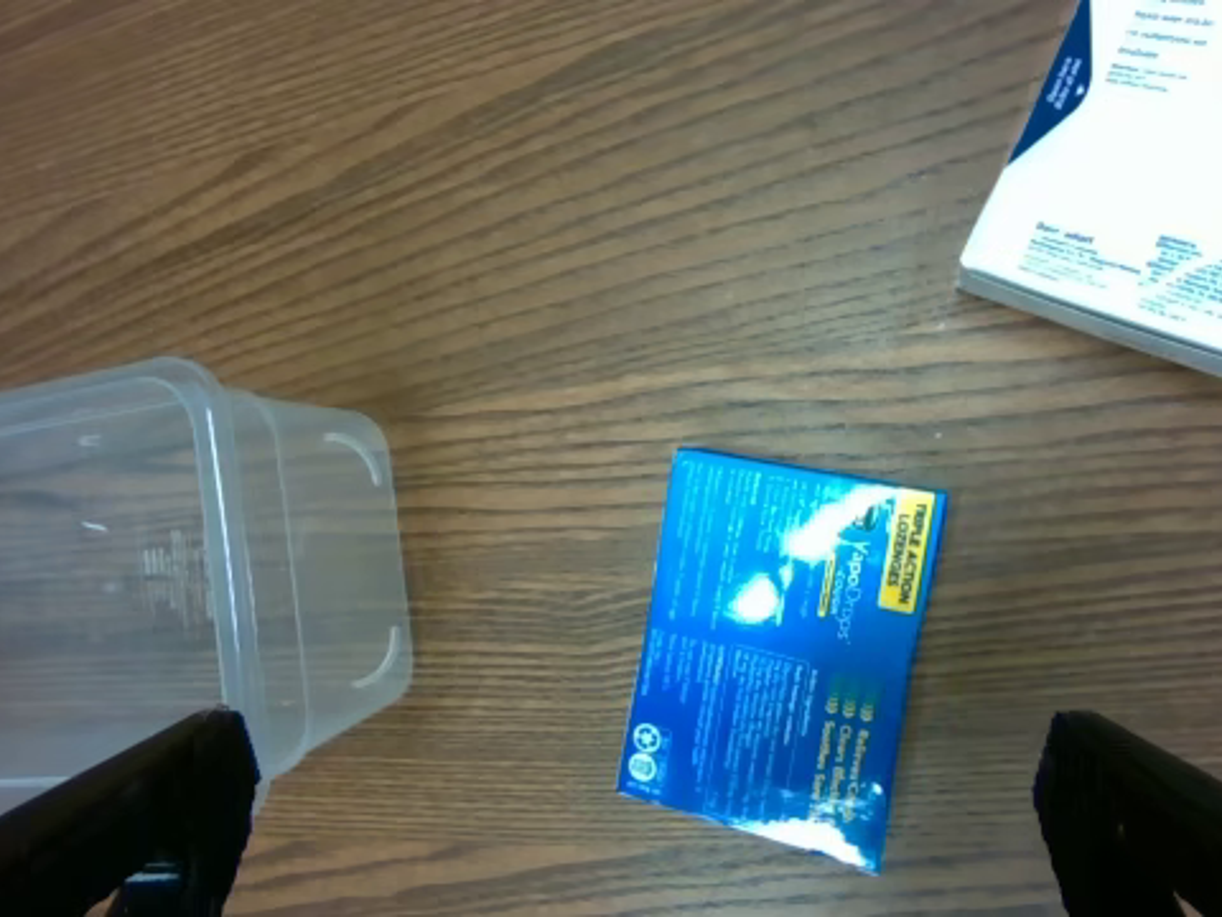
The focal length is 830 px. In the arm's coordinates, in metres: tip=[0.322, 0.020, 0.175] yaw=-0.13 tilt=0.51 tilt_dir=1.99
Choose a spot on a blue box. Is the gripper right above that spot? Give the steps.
Blue box: pixel (798, 548)
Spot straight below the gripper: (786, 575)
Offset right in the picture ≈ 0.004 m
Offset up in the picture ≈ 0.008 m
Picture right, in the arm's axes = (cos(yaw), sin(yaw)) = (cos(-0.13), sin(-0.13)) = (0.992, -0.130)
Picture up, in the arm's axes = (-sin(yaw), cos(yaw)) = (0.130, 0.992)
Move = offset right × picture right + offset up × picture up = 0.004 × (0.992, -0.130) + 0.008 × (0.130, 0.992) = (0.005, 0.007) m
New position = tip + move = (0.322, 0.020) + (0.005, 0.007) = (0.327, 0.027) m
Distance to move = √(0.005² + 0.007²) = 0.009 m
Lined up (within 0.02 m)? 0.009 < 0.02, so yes
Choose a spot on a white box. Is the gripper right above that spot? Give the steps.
White box: pixel (1159, 230)
Spot straight below the gripper: (786, 575)
Offset right in the picture ≈ 0.095 m
Offset up in the picture ≈ 0.092 m
Picture right, in the arm's axes = (cos(yaw), sin(yaw)) = (cos(-0.13), sin(-0.13)) = (0.992, -0.130)
Picture up, in the arm's axes = (-sin(yaw), cos(yaw)) = (0.130, 0.992)
Move = offset right × picture right + offset up × picture up = 0.095 × (0.992, -0.130) + 0.092 × (0.130, 0.992) = (0.106, 0.079) m
New position = tip + move = (0.322, 0.020) + (0.106, 0.079) = (0.428, 0.099) m
Distance to move = √(0.106² + 0.079²) = 0.132 m
Lined up (within 0.02 m)? 0.132 ≥ 0.02, so no
